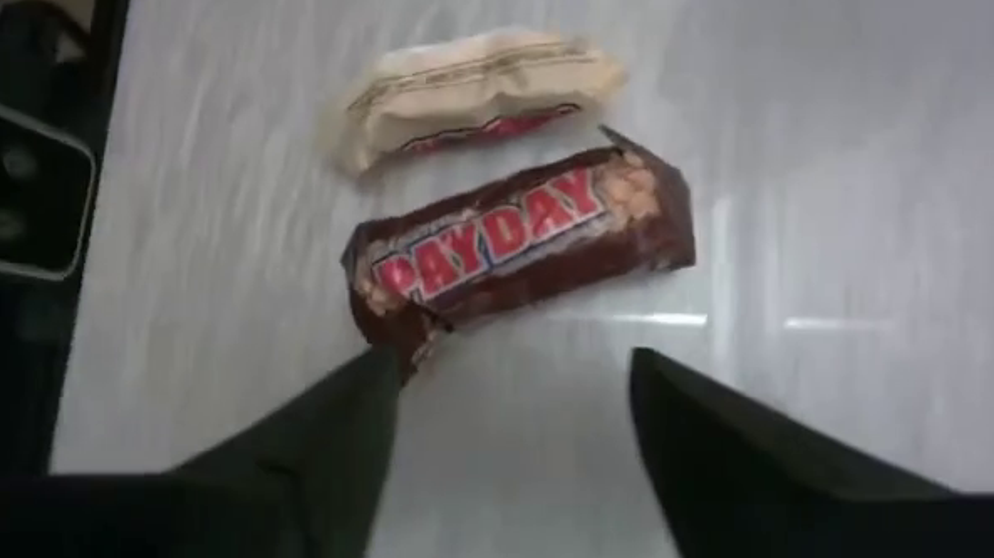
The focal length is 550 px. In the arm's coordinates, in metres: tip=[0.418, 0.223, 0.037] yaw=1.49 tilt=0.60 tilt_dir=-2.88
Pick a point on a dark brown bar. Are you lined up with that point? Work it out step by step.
Dark brown bar: pixel (515, 243)
Going straight down, the gripper lands at: (539, 369)
Error right in the picture ≈ -0.002 m
Error up in the picture ≈ 0.028 m
Picture right, in the arm's axes = (cos(yaw), sin(yaw)) = (cos(1.49), sin(1.49)) = (0.081, 0.997)
Picture up, in the arm's axes = (-sin(yaw), cos(yaw)) = (-0.997, 0.081)
Move = error right · picture right + error up · picture up = -0.002 · (0.081, 0.997) + 0.028 · (-0.997, 0.081) = (-0.028, 0.000) m
Target = tip + move = (0.418, 0.223) + (-0.028, 0.000) = (0.390, 0.223) m
Distance to move = √((-0.028)² + 0.000²) = 0.028 m
Lined up (within 0.02 m)? 0.028 ≥ 0.02, so no
